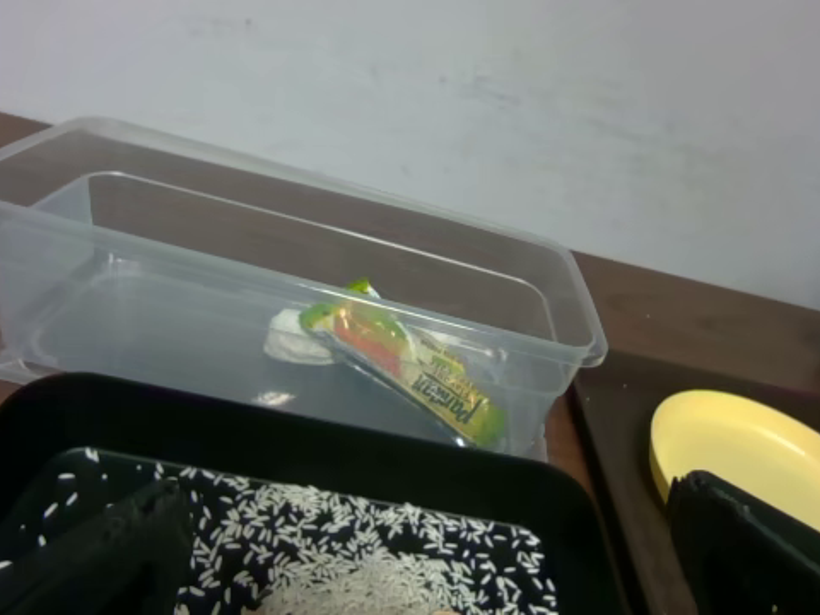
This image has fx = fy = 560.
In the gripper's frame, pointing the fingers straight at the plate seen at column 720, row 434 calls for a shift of 21.5 cm to the right and 18.9 cm down.
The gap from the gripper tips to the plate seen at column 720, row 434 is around 38.2 cm.
